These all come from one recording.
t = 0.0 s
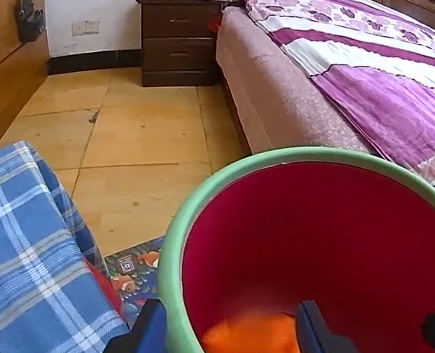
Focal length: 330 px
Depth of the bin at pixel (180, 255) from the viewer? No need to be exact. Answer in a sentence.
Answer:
From where the picture was taken, the bin at pixel (180, 255) is about 19 centimetres away.
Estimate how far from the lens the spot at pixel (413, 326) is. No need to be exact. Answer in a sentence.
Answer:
In camera coordinates, the spot at pixel (413, 326) has a depth of 24 centimetres.
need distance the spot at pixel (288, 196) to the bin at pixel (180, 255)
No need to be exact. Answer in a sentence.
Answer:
The Euclidean distance from the spot at pixel (288, 196) to the bin at pixel (180, 255) measures 14 centimetres.
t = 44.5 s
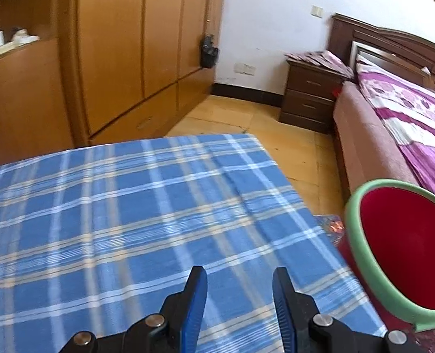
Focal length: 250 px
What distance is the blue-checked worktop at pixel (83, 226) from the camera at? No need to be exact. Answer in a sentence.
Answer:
The distance between the lens and the blue-checked worktop at pixel (83, 226) is 27 centimetres.
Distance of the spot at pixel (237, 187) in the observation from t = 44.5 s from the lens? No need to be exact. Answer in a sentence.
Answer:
Measured from the camera, the spot at pixel (237, 187) in the observation from t = 44.5 s is 35 centimetres away.
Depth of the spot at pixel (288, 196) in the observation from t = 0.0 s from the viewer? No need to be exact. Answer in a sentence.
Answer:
The z-distance from the camera to the spot at pixel (288, 196) in the observation from t = 0.0 s is 29 centimetres.
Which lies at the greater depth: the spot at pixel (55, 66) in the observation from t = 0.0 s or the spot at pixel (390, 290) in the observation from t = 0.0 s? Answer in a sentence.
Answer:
Of the spot at pixel (55, 66) in the observation from t = 0.0 s and the spot at pixel (390, 290) in the observation from t = 0.0 s, the one farther from the camera is the spot at pixel (55, 66) in the observation from t = 0.0 s.
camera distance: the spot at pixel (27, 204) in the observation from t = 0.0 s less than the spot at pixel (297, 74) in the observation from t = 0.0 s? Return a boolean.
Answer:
true
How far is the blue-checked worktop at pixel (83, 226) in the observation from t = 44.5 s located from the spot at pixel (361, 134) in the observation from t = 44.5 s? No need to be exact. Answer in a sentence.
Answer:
As the crow flies, the blue-checked worktop at pixel (83, 226) in the observation from t = 44.5 s to the spot at pixel (361, 134) in the observation from t = 44.5 s is 118 centimetres.
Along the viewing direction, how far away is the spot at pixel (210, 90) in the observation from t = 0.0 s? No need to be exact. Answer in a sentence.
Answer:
By my estimate, the spot at pixel (210, 90) in the observation from t = 0.0 s is 179 centimetres from the camera.
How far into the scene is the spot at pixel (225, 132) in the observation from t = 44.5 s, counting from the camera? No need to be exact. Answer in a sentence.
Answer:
The spot at pixel (225, 132) in the observation from t = 44.5 s has a depth from the camera of 169 centimetres.
